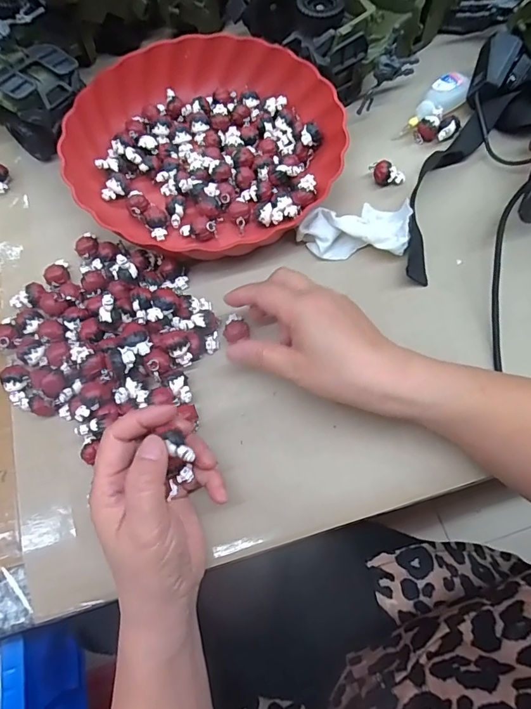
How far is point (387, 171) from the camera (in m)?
0.397
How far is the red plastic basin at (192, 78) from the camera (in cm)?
40.9
